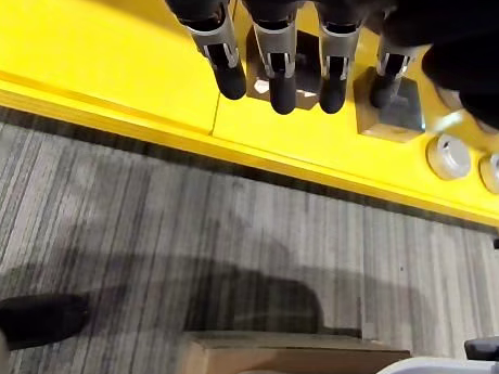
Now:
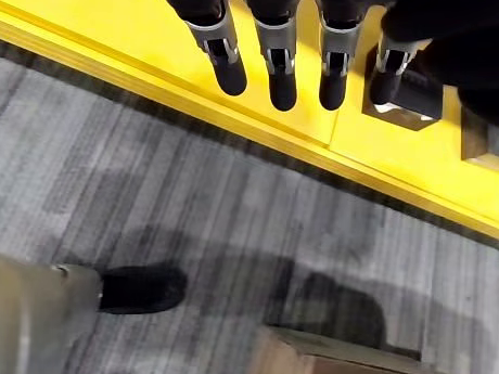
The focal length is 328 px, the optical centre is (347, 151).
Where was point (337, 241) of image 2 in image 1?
[260, 233]
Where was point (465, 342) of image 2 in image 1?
[404, 311]
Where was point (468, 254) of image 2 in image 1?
[395, 227]
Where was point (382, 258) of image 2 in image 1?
[310, 244]
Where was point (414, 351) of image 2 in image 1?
[354, 329]
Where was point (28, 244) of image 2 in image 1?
out of view
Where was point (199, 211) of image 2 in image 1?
[94, 224]
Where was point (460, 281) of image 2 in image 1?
[393, 254]
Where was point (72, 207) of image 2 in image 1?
out of view
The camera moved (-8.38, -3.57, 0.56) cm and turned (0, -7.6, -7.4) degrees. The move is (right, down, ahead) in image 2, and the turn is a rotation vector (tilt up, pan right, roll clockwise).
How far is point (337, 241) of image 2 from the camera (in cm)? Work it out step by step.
Same point in image 1: (260, 233)
Lens distortion: small
Without the rotation = (260, 233) rotated by (0, 7.6, 7.4) degrees = (296, 222)
Shift in x = 296 - 337 = -41 px
Pixels from centre = 296 - 347 = -51 px
Depth = (focal length * move right - pixels from centre * move ahead) / shift = (328 * (-8.38) - (-51) * 0.56) / (-41) = (-2748.64 - (-28.56)) / (-41) = -2720.08 / (-41) = 66.3 cm
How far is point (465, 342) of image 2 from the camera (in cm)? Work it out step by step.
Same point in image 1: (404, 311)
Lens distortion: small
Without the rotation = (404, 311) rotated by (0, 7.6, 7.4) degrees = (428, 325)
Shift in x = 428 - 465 = -37 px
Pixels from centre = 428 - 347 = 81 px
Depth = (focal length * move right - pixels from centre * move ahead) / shift = (328 * (-8.38) - 81 * 0.56) / (-37) = (-2748.64 - 45.36) / (-37) = -2794 / (-37) = 75.5 cm
